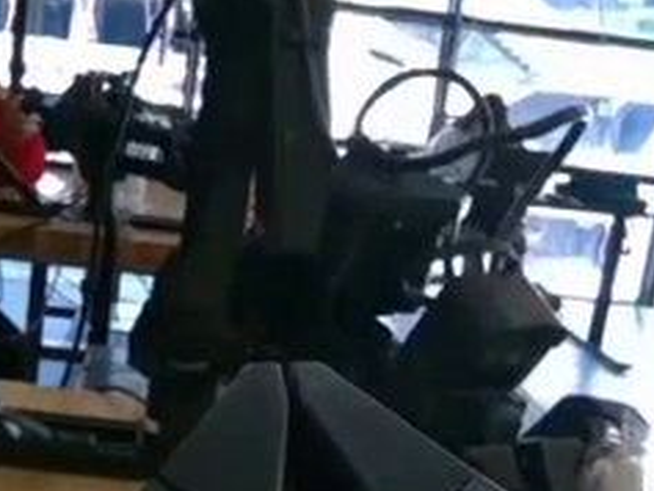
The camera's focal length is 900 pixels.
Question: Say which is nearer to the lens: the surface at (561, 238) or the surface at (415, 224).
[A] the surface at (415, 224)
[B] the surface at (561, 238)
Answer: [A] the surface at (415, 224)

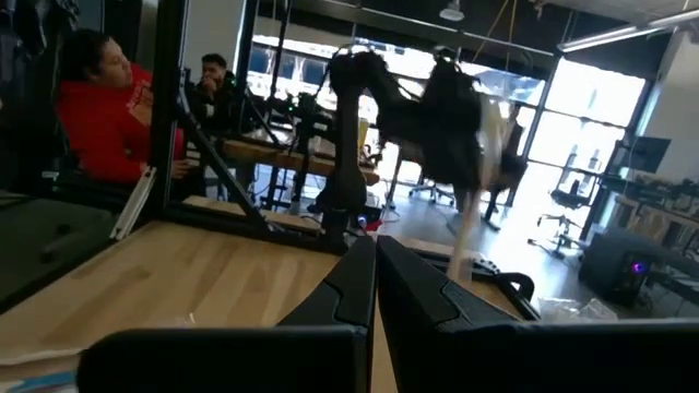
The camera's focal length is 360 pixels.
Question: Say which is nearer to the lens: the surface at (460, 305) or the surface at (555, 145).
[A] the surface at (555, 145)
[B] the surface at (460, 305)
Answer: [B] the surface at (460, 305)

